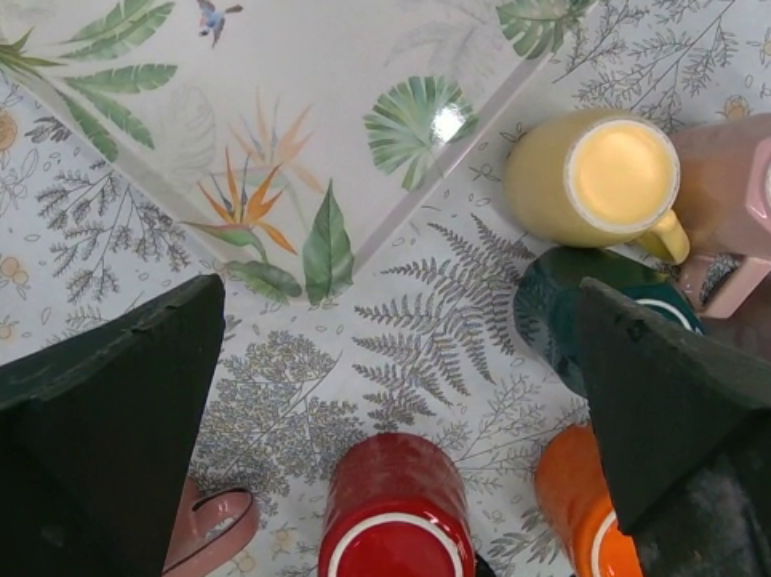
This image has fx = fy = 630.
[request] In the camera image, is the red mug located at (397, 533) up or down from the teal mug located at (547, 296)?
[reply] Down.
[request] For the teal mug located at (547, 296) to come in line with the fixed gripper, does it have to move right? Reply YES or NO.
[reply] NO.
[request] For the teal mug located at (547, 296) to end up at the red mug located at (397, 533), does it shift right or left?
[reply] Left.
